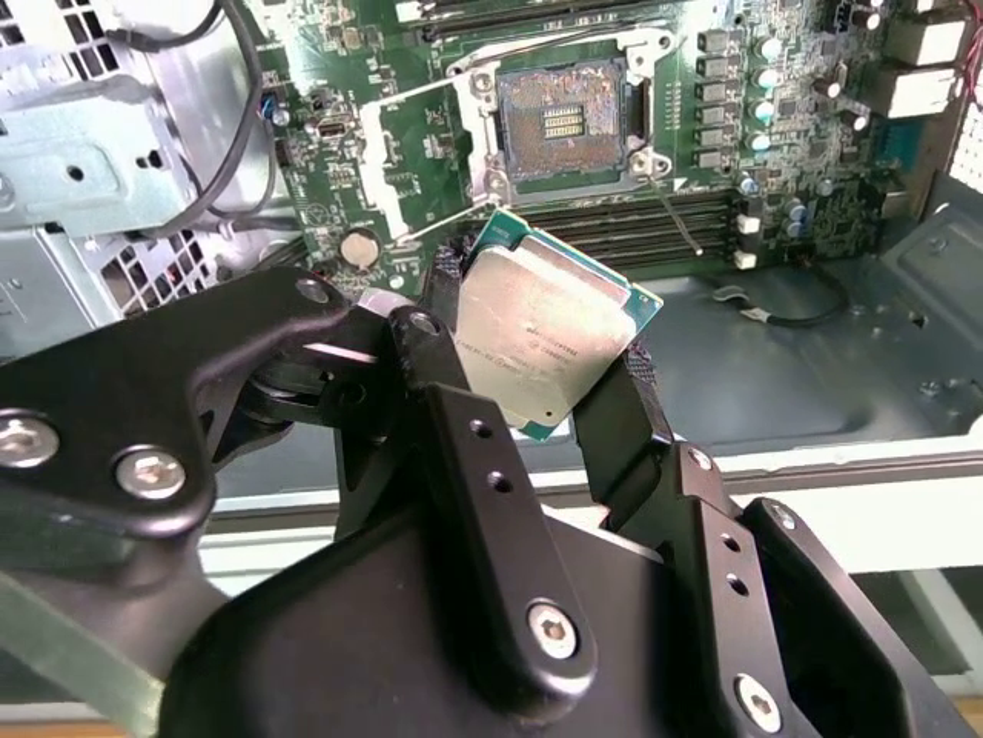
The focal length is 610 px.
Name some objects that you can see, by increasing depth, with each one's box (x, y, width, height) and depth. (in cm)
black cable: [144, 0, 119, 240], 25.2 cm
black cable: [106, 0, 117, 54], 28.3 cm
green computer motherboard: [250, 0, 668, 295], 29.3 cm
black cable: [708, 263, 143, 66], 31.7 cm
black cable: [252, 237, 55, 34], 34.7 cm

